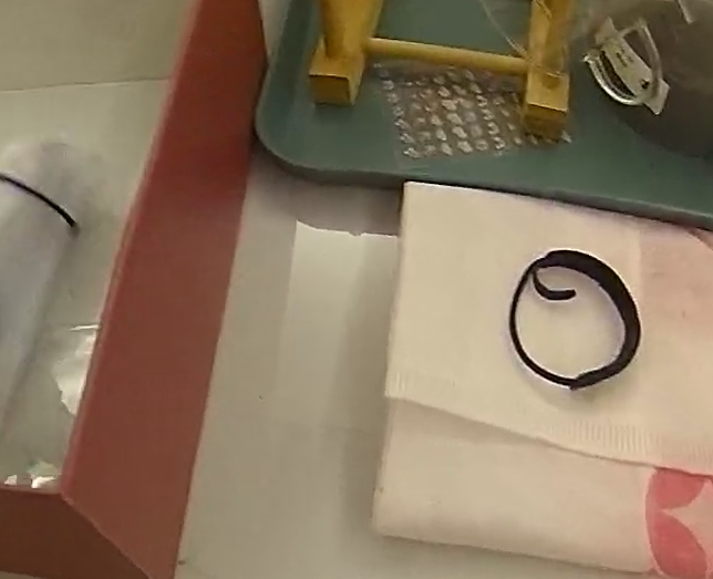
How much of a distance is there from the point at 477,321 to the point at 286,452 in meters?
0.081

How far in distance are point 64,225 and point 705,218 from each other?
25.8 centimetres

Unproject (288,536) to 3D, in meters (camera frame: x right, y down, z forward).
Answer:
(-0.022, 0.082, 0.268)

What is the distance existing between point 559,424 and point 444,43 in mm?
201

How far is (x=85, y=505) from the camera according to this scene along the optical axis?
187 millimetres

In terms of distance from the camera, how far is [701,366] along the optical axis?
286 millimetres

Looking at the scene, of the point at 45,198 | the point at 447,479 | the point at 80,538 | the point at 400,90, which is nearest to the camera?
the point at 80,538

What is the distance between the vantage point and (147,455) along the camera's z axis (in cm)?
23.3

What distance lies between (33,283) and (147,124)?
10.3 cm

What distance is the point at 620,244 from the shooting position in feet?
1.020

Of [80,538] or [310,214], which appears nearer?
[80,538]

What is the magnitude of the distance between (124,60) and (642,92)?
0.233 m

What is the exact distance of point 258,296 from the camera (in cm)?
32.2

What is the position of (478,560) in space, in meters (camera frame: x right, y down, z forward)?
(0.043, 0.087, 0.262)

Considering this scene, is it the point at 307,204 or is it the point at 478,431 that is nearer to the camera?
the point at 478,431

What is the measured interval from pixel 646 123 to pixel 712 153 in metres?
0.032

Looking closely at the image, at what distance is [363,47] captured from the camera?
374mm

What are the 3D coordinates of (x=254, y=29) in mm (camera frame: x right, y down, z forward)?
(-40, -113, 345)

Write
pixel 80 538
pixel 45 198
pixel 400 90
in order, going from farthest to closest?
pixel 400 90 > pixel 45 198 > pixel 80 538

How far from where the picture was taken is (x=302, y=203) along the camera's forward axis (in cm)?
34.6

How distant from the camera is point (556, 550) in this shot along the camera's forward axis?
0.257 metres

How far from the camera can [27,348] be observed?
0.983 feet

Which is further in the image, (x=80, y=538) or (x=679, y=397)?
(x=679, y=397)
